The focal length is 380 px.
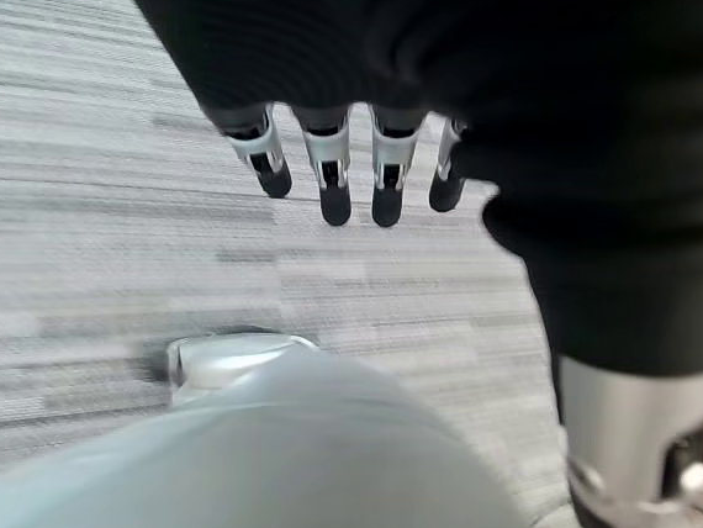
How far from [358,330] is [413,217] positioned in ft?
0.704

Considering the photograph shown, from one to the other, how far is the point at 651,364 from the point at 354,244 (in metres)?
0.560

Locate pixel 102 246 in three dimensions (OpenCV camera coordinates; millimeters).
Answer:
(-332, -23, 537)

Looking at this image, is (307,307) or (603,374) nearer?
(603,374)

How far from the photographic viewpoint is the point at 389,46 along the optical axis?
6.4 cm

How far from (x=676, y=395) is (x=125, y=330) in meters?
0.590

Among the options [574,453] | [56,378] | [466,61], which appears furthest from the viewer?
[56,378]

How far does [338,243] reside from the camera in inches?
24.06

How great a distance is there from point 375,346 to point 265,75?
1.784ft

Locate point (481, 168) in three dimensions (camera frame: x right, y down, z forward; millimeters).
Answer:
(22, -16, 66)

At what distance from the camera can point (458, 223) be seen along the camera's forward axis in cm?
67.9

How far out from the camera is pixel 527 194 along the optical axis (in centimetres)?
6.1

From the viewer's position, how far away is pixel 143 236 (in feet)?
1.807

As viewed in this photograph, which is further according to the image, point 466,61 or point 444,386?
point 444,386

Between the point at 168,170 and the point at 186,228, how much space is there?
89mm

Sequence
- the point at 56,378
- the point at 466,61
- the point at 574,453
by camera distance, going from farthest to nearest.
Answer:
1. the point at 56,378
2. the point at 574,453
3. the point at 466,61

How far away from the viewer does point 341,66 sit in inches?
2.94

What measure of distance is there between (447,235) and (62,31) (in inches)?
25.52

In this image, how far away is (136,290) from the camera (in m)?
0.536

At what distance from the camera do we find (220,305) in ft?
1.816

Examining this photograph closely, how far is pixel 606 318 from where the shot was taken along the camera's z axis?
0.201ft

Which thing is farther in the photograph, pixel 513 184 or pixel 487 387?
pixel 487 387

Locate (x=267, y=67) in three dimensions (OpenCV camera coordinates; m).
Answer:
(-0.016, -0.038, 0.078)
